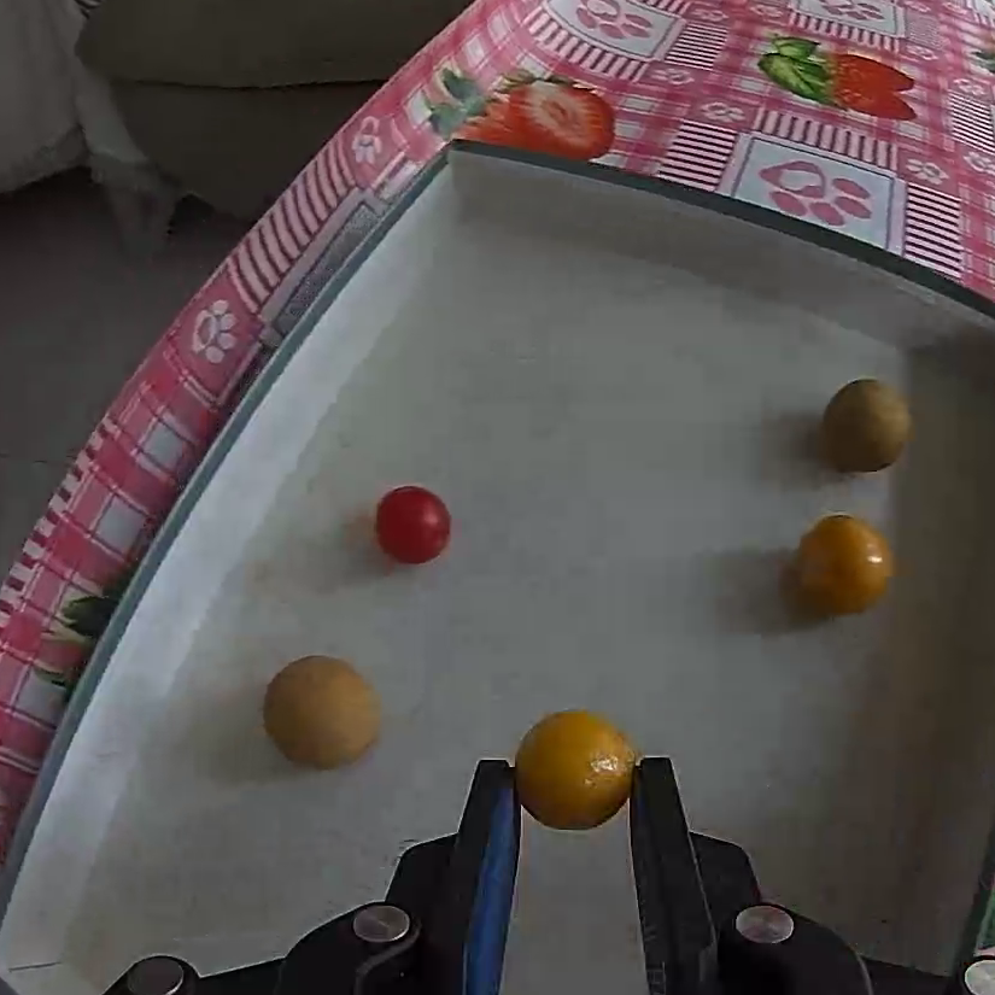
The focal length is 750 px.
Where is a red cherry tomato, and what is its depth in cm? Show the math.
Location: (413, 524)
Edge pixels: (413, 485), (413, 566)
Apparent size = 566 − 485 = 81 px
Actual size ≈ 2.0 cm
Distance from the camera = focal length × actual size ÷ apparent size = 750 × 2.0 ÷ 81 = 18.5 cm
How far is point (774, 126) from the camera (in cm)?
28.4
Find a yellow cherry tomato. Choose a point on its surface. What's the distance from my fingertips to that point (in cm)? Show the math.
Where the fingertips would meet: at (574, 784), depth ≈ 13.1 cm
Yellow cherry tomato: at (575, 768), depth ≈ 11.6 cm
Forward = object depth − fingertip depth = 11.6 − 13.1 = -1.5 cm
Right of the fingertips ≈ 0.0 cm
Down from the fingertips ≈ -0.7 cm
Total distance = √(forward² + right² + down²) = √((-1.5)² + 0.0² + (-0.7)²) = 1.7 cm
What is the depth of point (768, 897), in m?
0.162
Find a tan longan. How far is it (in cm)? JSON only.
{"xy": [322, 710], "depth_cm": 15.7}
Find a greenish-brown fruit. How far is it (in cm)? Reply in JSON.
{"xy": [865, 425], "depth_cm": 18.9}
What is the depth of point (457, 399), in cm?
21.7
